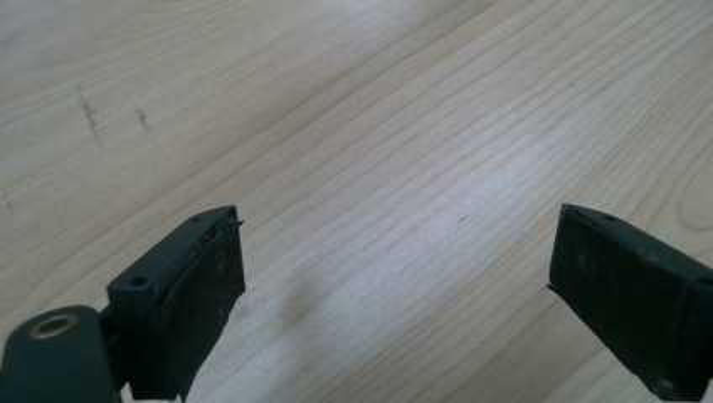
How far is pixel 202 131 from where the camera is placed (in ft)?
0.521

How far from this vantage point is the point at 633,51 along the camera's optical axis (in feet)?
0.514

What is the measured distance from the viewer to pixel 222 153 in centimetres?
15.4

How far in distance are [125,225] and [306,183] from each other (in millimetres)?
74

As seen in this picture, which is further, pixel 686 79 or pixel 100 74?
pixel 100 74

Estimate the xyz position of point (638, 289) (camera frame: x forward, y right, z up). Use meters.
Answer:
(0.070, 0.054, -0.017)

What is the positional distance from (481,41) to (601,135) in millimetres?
65

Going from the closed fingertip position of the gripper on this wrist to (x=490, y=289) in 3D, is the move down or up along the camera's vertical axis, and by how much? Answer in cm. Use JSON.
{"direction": "down", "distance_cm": 2.3}

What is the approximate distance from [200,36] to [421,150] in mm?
125

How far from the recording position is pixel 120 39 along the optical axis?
0.184 meters

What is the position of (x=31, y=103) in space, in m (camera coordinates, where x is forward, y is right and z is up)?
(0.172, -0.155, 0.047)

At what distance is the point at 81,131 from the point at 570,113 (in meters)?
0.212

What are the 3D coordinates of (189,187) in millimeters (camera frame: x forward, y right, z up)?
(149, -69, 6)

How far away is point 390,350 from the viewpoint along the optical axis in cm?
12.0

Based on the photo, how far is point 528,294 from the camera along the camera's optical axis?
0.123 meters

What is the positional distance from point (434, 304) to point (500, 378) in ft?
0.097

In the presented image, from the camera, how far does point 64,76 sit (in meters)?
0.177

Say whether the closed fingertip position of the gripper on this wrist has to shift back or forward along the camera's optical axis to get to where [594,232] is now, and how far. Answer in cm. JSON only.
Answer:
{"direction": "back", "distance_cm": 3.4}

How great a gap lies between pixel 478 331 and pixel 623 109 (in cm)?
10.8

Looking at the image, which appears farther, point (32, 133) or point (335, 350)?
point (32, 133)

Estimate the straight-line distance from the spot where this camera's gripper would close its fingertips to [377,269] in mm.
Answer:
24

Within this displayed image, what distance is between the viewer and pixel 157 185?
150 mm

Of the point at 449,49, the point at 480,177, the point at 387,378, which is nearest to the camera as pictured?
the point at 387,378

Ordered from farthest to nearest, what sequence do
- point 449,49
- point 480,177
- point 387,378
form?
point 449,49, point 480,177, point 387,378

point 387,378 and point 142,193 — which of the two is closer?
point 387,378

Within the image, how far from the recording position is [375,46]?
0.169 meters

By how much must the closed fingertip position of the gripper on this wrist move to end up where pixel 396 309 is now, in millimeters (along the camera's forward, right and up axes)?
(11, 4, -29)
